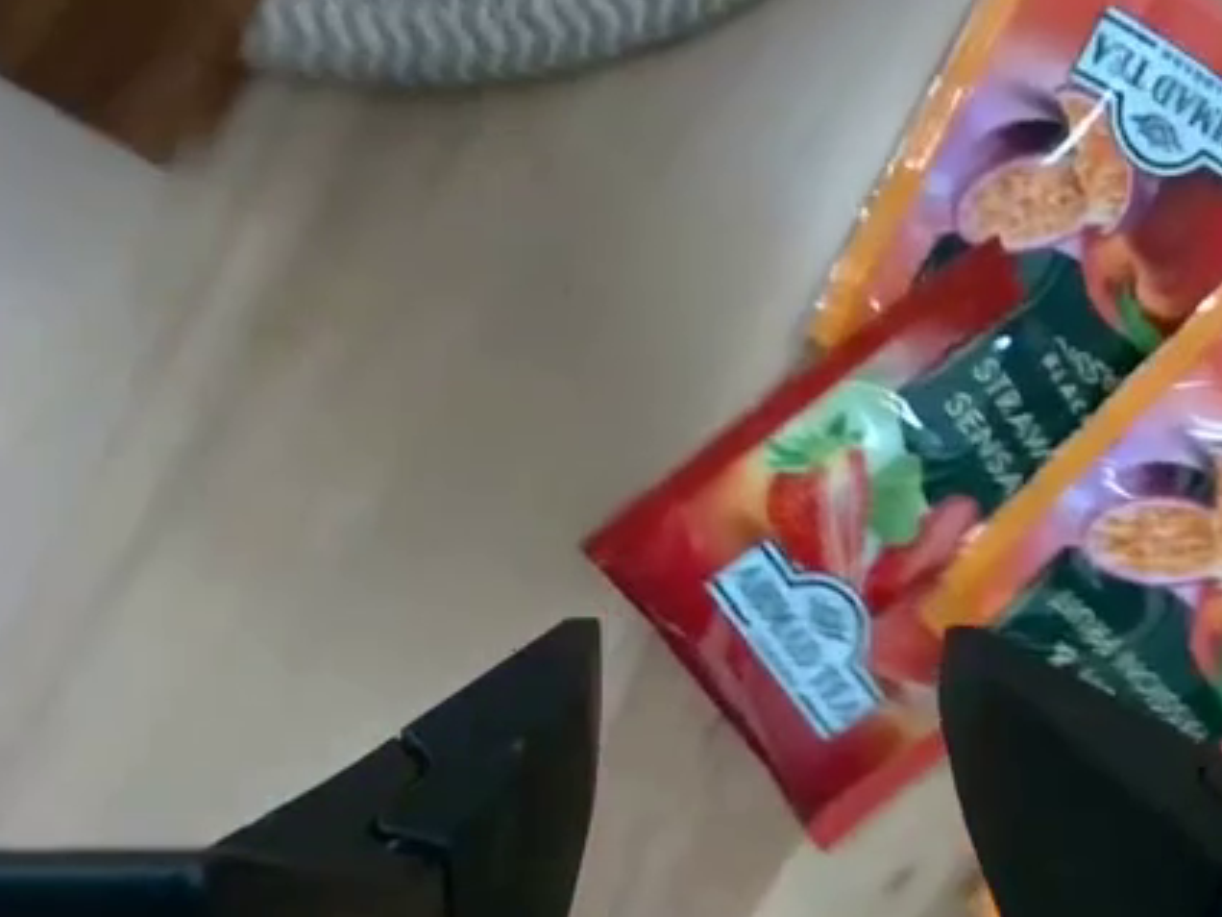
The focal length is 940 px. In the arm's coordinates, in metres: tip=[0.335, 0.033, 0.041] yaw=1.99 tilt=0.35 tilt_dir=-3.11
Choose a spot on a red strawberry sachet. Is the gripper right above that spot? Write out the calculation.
Red strawberry sachet: pixel (831, 575)
Going straight down, the gripper lands at: (743, 629)
Offset right in the picture ≈ 0.014 m
Offset up in the picture ≈ 0.008 m
Picture right, in the arm's axes = (cos(yaw), sin(yaw)) = (cos(1.99), sin(1.99)) = (-0.407, 0.913)
Picture up, in the arm's axes = (-sin(yaw), cos(yaw)) = (-0.913, -0.407)
Move = offset right × picture right + offset up × picture up = 0.014 × (-0.407, 0.913) + 0.008 × (-0.913, -0.407) = (-0.013, 0.010) m
New position = tip + move = (0.335, 0.033) + (-0.013, 0.010) = (0.322, 0.043) m
Length of the move = √((-0.013)² + 0.010²) = 0.016 m
Lined up (within 0.02 m)? 0.016 < 0.02, so yes
